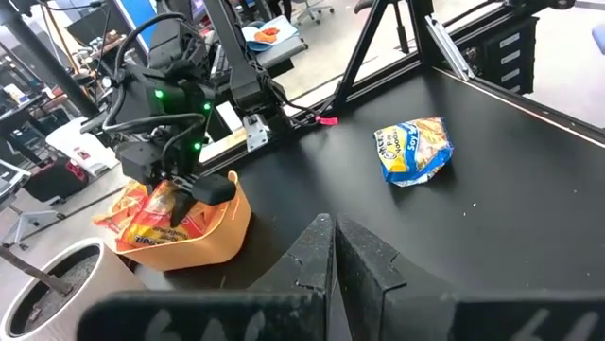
1. 200 millimeters of clearance, enough for the blue-yellow packet @ (414, 147)?
yep
